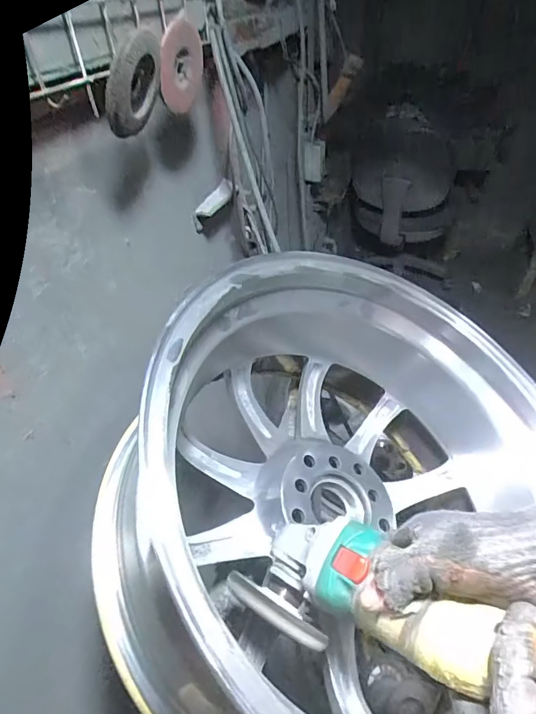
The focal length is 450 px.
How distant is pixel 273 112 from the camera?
1.021m

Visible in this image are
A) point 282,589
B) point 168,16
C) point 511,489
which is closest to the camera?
point 282,589

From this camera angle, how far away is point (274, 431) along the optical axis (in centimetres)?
53.6

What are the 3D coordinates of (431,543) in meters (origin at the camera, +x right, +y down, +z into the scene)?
(0.111, 0.126, 0.305)

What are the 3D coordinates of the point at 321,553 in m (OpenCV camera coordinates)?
(0.043, 0.158, 0.361)

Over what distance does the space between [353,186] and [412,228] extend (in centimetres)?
32.9

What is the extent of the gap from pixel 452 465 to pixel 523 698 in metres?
0.348

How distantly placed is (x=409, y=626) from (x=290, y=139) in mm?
1077

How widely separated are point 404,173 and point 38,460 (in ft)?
4.942

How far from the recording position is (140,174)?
55.6 cm

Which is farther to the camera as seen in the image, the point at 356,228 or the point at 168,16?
the point at 356,228

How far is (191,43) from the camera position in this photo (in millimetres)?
498

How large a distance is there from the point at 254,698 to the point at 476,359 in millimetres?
438

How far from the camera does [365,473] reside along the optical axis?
1.700ft

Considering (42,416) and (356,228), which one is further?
(356,228)

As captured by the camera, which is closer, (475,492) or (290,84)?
(475,492)

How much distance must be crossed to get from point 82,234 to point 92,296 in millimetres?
71

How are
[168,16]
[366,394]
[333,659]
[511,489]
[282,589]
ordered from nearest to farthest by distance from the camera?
[282,589]
[333,659]
[168,16]
[511,489]
[366,394]

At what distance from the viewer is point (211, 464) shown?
478mm

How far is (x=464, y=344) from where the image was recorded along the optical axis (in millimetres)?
541

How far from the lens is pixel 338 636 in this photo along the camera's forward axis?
0.435 m

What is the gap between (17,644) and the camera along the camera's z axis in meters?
0.483

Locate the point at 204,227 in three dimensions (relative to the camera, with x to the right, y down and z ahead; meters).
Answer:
(-0.101, -0.204, 0.709)
